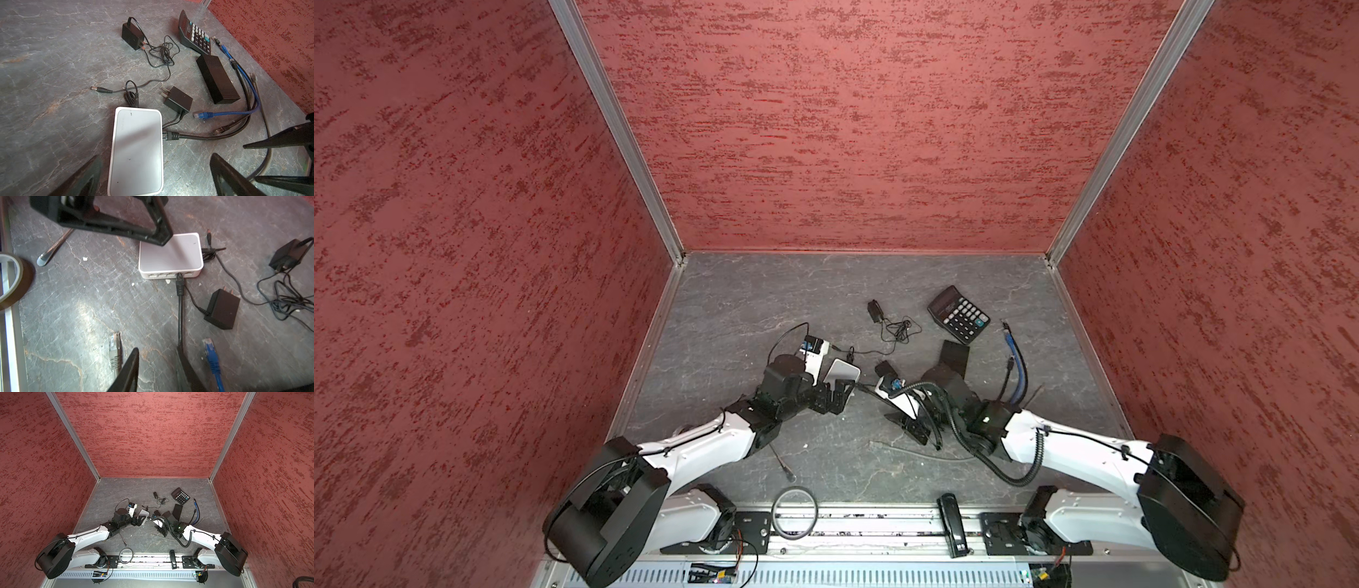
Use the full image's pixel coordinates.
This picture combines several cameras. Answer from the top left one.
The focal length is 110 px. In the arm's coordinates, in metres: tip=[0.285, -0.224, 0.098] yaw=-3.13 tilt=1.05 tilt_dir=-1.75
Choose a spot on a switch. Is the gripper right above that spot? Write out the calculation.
Switch: pixel (136, 153)
Where the gripper would land: (139, 164)
Error right in the picture ≈ -0.007 m
Error up in the picture ≈ 0.012 m
Picture right, in the arm's axes = (cos(yaw), sin(yaw)) = (cos(-3.13), sin(-3.13)) = (-1.000, -0.012)
Picture up, in the arm's axes = (-sin(yaw), cos(yaw)) = (0.012, -1.000)
Move = error right × picture right + error up × picture up = -0.007 × (-1.000, -0.012) + 0.012 × (0.012, -1.000) = (0.007, -0.012) m
Goal = tip + move = (0.285, -0.224) + (0.007, -0.012) = (0.292, -0.236) m
Length of the move = √(0.007² + (-0.012)²) = 0.014 m
Lined up (within 0.02 m)? 0.014 < 0.02, so yes
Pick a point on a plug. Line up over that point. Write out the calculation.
Plug: pixel (171, 136)
Where the gripper would land: (139, 164)
Error right in the picture ≈ 0.049 m
Error up in the picture ≈ 0.037 m
Picture right, in the arm's axes = (cos(yaw), sin(yaw)) = (cos(-3.13), sin(-3.13)) = (-1.000, -0.012)
Picture up, in the arm's axes = (-sin(yaw), cos(yaw)) = (0.012, -1.000)
Move = error right × picture right + error up × picture up = 0.049 × (-1.000, -0.012) + 0.037 × (0.012, -1.000) = (-0.049, -0.038) m
Goal = tip + move = (0.285, -0.224) + (-0.049, -0.038) = (0.236, -0.262) m
Length of the move = √((-0.049)² + (-0.038)²) = 0.062 m
Lined up before the move (within 0.02 m)? 0.062 ≥ 0.02, so no
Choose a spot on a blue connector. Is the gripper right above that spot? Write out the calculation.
Blue connector: pixel (203, 115)
Where the gripper would land: (139, 164)
Error right in the picture ≈ 0.139 m
Error up in the picture ≈ 0.087 m
Picture right, in the arm's axes = (cos(yaw), sin(yaw)) = (cos(-3.13), sin(-3.13)) = (-1.000, -0.012)
Picture up, in the arm's axes = (-sin(yaw), cos(yaw)) = (0.012, -1.000)
Move = error right × picture right + error up × picture up = 0.139 × (-1.000, -0.012) + 0.087 × (0.012, -1.000) = (-0.138, -0.089) m
Goal = tip + move = (0.285, -0.224) + (-0.138, -0.089) = (0.147, -0.313) m
Length of the move = √((-0.138)² + (-0.089)²) = 0.164 m
Lined up (within 0.02 m)? 0.164 ≥ 0.02, so no
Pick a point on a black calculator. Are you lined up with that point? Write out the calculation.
Black calculator: pixel (195, 35)
Where the gripper would land: (139, 164)
Error right in the picture ≈ 0.163 m
Error up in the picture ≈ 0.349 m
Picture right, in the arm's axes = (cos(yaw), sin(yaw)) = (cos(-3.13), sin(-3.13)) = (-1.000, -0.012)
Picture up, in the arm's axes = (-sin(yaw), cos(yaw)) = (0.012, -1.000)
Move = error right × picture right + error up × picture up = 0.163 × (-1.000, -0.012) + 0.349 × (0.012, -1.000) = (-0.159, -0.351) m
Goal = tip + move = (0.285, -0.224) + (-0.159, -0.351) = (0.126, -0.575) m
Length of the move = √((-0.159)² + (-0.351)²) = 0.385 m
Lined up (within 0.02 m)? 0.385 ≥ 0.02, so no
